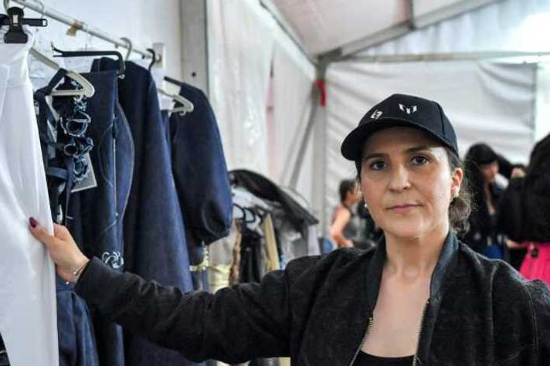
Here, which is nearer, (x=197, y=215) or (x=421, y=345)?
(x=421, y=345)

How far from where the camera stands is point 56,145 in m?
1.13

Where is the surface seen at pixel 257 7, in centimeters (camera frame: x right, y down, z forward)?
(-10, -102, 362)

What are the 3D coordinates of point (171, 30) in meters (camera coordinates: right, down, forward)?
(-0.39, -0.58, 2.35)

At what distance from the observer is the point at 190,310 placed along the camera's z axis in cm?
117

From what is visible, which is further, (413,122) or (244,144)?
(244,144)

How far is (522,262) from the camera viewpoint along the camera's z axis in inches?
128

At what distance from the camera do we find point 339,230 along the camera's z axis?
139 inches

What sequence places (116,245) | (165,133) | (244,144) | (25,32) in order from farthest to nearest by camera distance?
(244,144)
(165,133)
(116,245)
(25,32)

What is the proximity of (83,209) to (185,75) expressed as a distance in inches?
49.8

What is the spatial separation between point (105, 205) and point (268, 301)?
37cm

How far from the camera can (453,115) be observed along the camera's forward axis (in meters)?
6.04

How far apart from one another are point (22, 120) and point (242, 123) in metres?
2.16

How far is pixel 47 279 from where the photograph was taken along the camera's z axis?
3.38 ft

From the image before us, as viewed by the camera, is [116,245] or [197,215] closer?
[116,245]

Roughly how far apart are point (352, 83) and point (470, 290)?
5.15 metres

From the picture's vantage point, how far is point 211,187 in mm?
1502

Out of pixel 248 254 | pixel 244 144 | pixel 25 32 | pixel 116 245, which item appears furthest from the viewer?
pixel 244 144

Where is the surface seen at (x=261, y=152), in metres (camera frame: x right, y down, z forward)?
(-0.08, -0.17, 3.52)

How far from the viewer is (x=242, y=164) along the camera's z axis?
10.2 ft

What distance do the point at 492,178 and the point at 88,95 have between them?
292cm

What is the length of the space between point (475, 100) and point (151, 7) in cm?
452

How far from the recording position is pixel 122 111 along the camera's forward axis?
4.31ft
